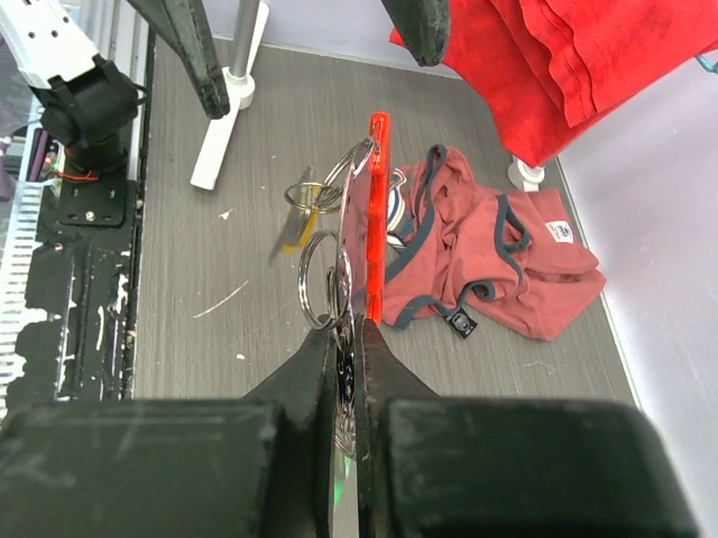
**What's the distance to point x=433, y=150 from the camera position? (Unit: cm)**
65.1 cm

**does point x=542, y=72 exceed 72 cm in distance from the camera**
Nope

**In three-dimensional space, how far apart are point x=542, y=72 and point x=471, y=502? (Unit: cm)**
58.1 cm

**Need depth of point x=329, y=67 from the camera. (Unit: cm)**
73.7 cm

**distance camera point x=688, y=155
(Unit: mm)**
622 mm

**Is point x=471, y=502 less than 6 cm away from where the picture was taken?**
Yep

